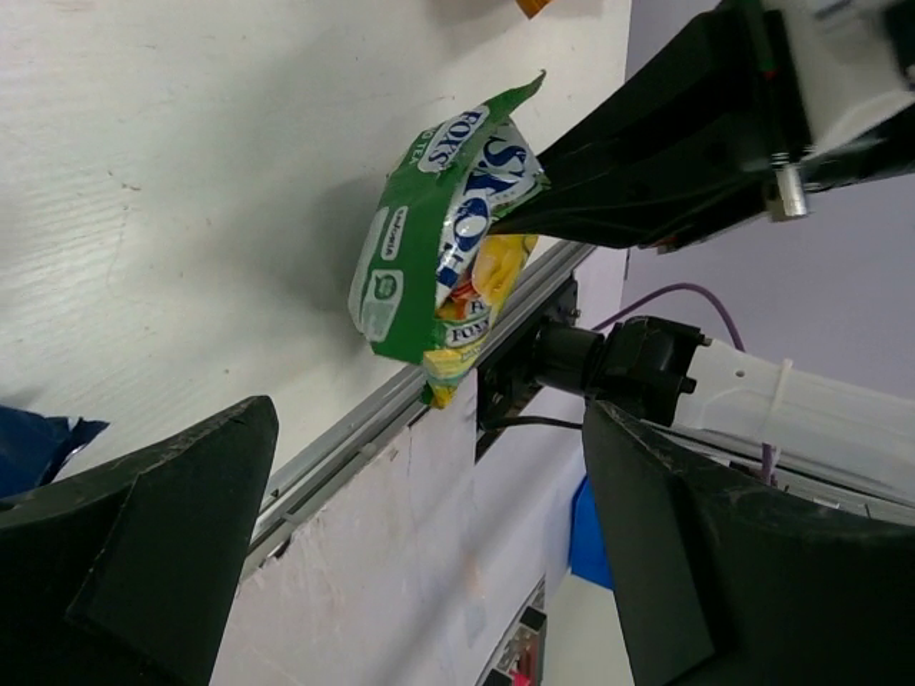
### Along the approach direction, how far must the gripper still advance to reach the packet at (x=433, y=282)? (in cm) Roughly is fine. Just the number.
7

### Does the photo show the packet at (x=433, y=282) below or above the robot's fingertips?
above

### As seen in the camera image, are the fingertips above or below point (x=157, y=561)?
above

